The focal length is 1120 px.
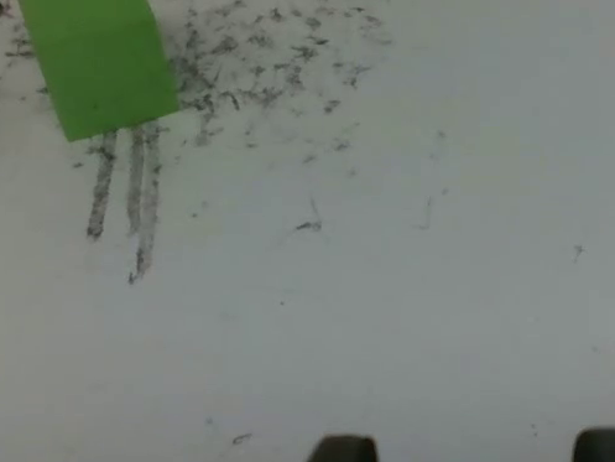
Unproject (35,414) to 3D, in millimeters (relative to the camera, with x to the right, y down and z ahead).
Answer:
(-64, 43, 273)

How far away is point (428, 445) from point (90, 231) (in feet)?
0.387

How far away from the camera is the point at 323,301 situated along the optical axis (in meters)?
0.289

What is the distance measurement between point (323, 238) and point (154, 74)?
78mm

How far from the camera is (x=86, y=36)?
32.8 cm

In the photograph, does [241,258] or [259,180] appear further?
[259,180]

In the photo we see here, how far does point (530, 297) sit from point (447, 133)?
6.9 centimetres

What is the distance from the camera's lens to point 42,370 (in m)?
0.283

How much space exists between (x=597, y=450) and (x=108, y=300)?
0.205 m

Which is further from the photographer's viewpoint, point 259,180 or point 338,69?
point 338,69

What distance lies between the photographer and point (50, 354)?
0.286 meters

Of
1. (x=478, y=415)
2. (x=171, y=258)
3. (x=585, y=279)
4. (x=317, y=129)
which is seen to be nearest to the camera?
(x=478, y=415)

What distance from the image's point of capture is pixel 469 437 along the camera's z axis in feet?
0.832

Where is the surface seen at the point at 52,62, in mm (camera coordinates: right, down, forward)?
(-72, -48, 331)

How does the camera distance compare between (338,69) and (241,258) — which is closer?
(241,258)

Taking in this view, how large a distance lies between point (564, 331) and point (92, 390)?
116 millimetres

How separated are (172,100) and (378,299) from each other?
103 millimetres

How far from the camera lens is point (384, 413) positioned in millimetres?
262

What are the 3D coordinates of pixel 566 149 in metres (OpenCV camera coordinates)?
(0.075, -0.024, 0.321)

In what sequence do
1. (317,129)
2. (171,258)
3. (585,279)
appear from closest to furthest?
(585,279) < (171,258) < (317,129)

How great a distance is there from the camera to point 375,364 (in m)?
0.272

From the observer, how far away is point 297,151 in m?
0.333

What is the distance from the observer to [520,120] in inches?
13.11
